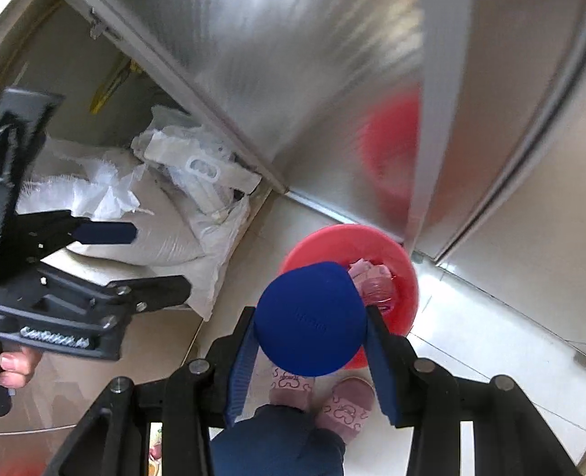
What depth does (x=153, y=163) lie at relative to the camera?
0.470m

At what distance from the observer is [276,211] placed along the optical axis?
2.289 feet

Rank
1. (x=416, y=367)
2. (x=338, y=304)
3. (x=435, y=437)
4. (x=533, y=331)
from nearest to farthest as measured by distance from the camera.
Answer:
1. (x=435, y=437)
2. (x=416, y=367)
3. (x=338, y=304)
4. (x=533, y=331)

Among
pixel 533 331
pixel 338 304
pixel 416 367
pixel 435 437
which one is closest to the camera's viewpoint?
pixel 435 437

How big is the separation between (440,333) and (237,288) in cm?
51.0

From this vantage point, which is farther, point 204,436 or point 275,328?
point 275,328

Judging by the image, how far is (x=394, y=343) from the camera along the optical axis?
84 mm

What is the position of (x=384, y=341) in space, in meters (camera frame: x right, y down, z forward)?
(0.031, 0.035, 0.086)

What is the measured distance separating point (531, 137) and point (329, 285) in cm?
11.8

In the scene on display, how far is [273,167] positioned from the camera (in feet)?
1.368

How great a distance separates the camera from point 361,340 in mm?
98

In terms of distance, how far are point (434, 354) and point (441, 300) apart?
127mm

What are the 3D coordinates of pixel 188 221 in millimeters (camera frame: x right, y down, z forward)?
(-229, -36, 575)

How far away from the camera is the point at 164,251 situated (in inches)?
20.99

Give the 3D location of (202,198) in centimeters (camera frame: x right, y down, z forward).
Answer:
(-18.8, -8.1, 54.8)

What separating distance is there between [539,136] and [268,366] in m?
0.710

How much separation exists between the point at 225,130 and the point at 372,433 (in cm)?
70.6

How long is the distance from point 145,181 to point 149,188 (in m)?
0.016

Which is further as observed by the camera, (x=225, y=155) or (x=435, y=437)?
(x=225, y=155)

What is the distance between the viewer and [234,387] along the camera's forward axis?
74 mm

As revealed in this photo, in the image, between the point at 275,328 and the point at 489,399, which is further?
the point at 275,328

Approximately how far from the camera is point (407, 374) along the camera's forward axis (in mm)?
70

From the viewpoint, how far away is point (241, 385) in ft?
0.263
